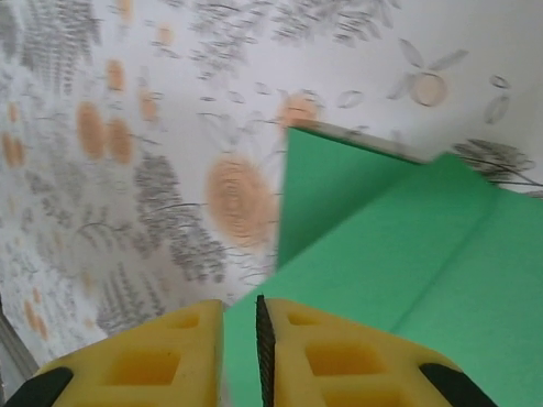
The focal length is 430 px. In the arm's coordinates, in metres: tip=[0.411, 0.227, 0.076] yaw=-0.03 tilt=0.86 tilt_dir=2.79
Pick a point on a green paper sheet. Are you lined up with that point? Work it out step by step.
Green paper sheet: at (458, 264)
Going straight down, the gripper lands at: (386, 239)
Gap right in the picture ≈ 0.021 m
Gap up in the picture ≈ -0.002 m
Picture right, in the arm's axes = (cos(yaw), sin(yaw)) = (cos(-0.03), sin(-0.03)) = (1.000, -0.030)
Picture up, in the arm's axes = (-sin(yaw), cos(yaw)) = (0.030, 1.000)
Move = gap right × picture right + gap up × picture up = 0.021 × (1.000, -0.030) + (-0.002) × (0.030, 1.000) = (0.021, -0.003) m
Goal = tip + move = (0.411, 0.227) + (0.021, -0.003) = (0.432, 0.224) m
Length of the move = √(0.021² + (-0.003)²) = 0.021 m
Lined up (within 0.02 m)? 0.021 ≥ 0.02, so no
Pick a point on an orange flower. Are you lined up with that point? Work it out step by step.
Orange flower: at (239, 195)
Going straight down, the gripper lands at: (386, 239)
Gap right in the picture ≈ -0.073 m
Gap up in the picture ≈ -0.001 m
Picture right, in the arm's axes = (cos(yaw), sin(yaw)) = (cos(-0.03), sin(-0.03)) = (1.000, -0.030)
Picture up, in the arm's axes = (-sin(yaw), cos(yaw)) = (0.030, 1.000)
Move = gap right × picture right + gap up × picture up = -0.073 × (1.000, -0.030) + (-0.001) × (0.030, 1.000) = (-0.073, 0.001) m
Goal = tip + move = (0.411, 0.227) + (-0.073, 0.001) = (0.338, 0.228) m
Length of the move = √((-0.073)² + 0.001²) = 0.073 m
Lined up (within 0.02 m)? 0.073 ≥ 0.02, so no
